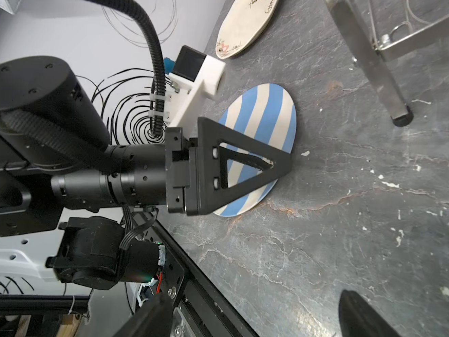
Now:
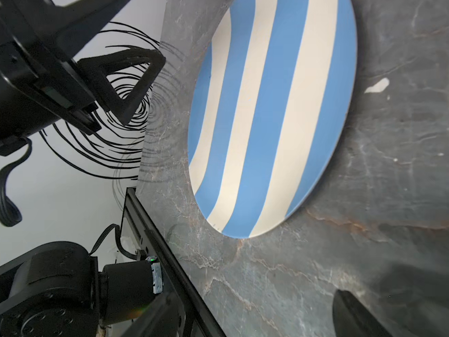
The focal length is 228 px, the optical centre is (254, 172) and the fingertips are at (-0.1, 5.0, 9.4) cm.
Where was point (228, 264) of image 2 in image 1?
[221, 239]
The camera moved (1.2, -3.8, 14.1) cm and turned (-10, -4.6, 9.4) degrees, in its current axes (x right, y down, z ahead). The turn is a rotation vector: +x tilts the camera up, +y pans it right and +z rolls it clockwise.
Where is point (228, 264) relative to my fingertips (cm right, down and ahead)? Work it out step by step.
Match in image 1: (221, 239)
Lens distortion: small
With the camera's turn undone = (221, 239) rotated by (10, 4.6, -9.4) degrees = (248, 200)
Shift in y = 200 - 264 = -64 px
Pixels from centre = 200 - 172 = 28 px
Depth = (focal length · move down - pixels from centre · move ahead) / shift = (228 · (-3.8) - 28 · 14.1) / (-64) = (-866.4 - 394.8) / (-64) = -1261.2 / (-64) = 19.7 cm
Right of the camera ≈ -2.2 cm
Down from the camera ≈ 7.4 cm
Offset = (right, down, depth) - fingertips = (-2.2, 7.4, 19.7) - (-0.1, 5.0, 9.4) = (-2.1, 2.4, 10.3) cm
Between the fingers? no
